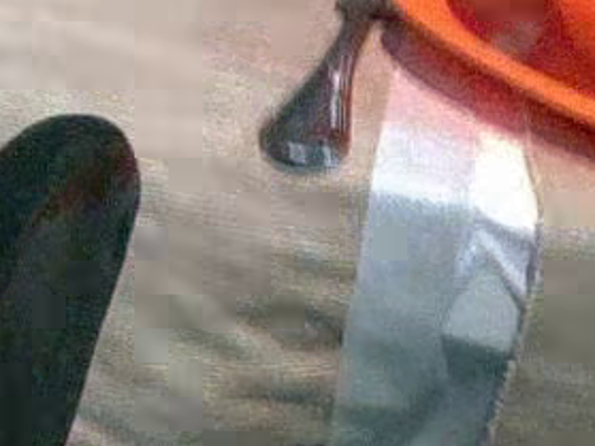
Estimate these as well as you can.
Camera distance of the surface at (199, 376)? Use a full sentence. Relative to the camera, the surface at (199, 376) sits at a depth of 21.1 cm.
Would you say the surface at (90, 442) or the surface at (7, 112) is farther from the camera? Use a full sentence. From the camera's viewpoint, the farther of the surface at (90, 442) and the surface at (7, 112) is the surface at (90, 442).
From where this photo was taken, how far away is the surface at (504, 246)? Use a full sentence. The surface at (504, 246) appears at a camera distance of 19.1 cm.
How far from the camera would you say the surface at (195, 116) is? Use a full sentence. The distance between the lens and the surface at (195, 116) is 20.6 cm.
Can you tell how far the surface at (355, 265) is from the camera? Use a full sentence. In camera coordinates, the surface at (355, 265) has a depth of 19.6 cm.
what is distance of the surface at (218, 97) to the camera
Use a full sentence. The camera sees the surface at (218, 97) at a depth of 21.9 cm.
